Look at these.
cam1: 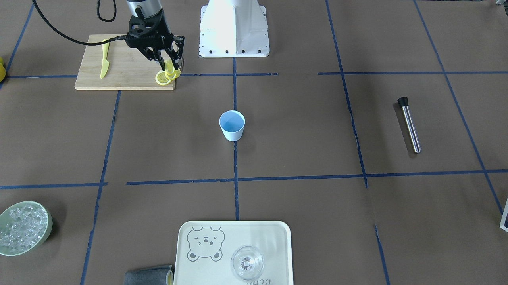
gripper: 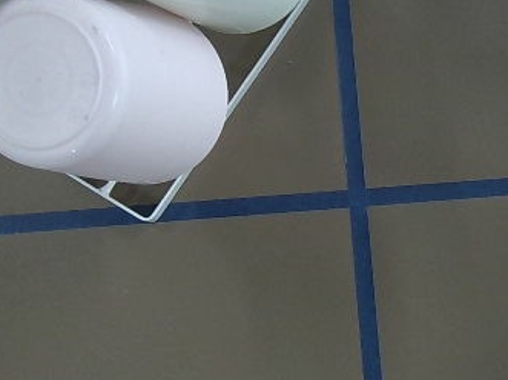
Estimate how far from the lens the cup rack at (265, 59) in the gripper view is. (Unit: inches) 15.6 inches.
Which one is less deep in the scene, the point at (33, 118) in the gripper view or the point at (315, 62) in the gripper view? The point at (33, 118) in the gripper view.
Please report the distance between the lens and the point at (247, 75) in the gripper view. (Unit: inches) 15.6 inches.
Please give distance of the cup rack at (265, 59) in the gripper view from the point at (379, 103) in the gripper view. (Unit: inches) 2.7 inches.
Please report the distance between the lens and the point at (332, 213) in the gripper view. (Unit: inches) 15.4 inches.
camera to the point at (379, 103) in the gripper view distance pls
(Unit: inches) 15.5 inches.
